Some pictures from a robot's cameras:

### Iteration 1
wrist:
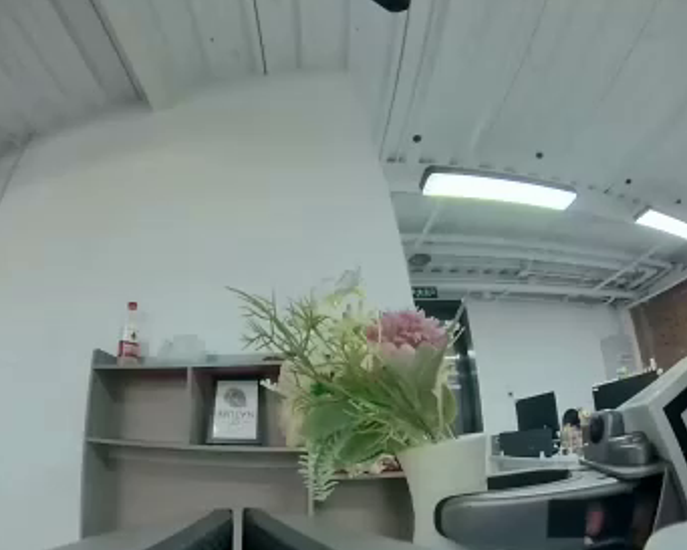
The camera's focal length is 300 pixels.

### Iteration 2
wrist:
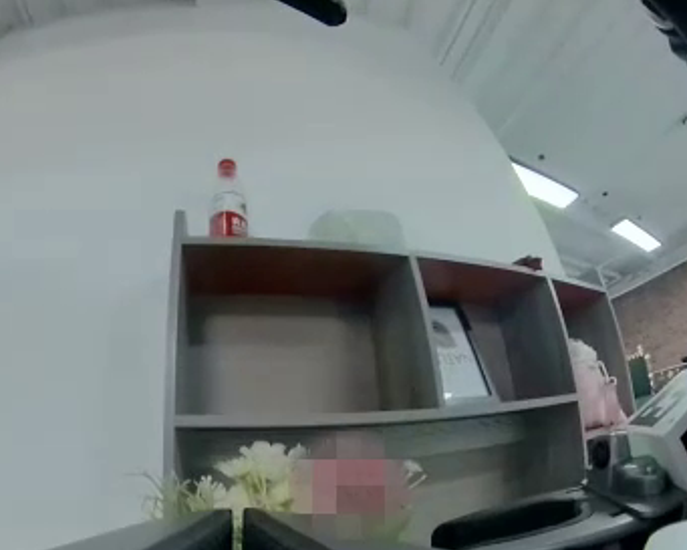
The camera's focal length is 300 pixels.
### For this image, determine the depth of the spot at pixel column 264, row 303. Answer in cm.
48.2cm

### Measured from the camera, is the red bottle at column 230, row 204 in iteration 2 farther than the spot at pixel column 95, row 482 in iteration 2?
Yep

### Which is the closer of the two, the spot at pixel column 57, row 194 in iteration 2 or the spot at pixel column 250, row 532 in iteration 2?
The spot at pixel column 250, row 532 in iteration 2

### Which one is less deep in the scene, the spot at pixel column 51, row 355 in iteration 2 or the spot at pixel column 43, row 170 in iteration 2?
The spot at pixel column 51, row 355 in iteration 2

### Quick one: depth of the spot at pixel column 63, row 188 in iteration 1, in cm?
46.0cm

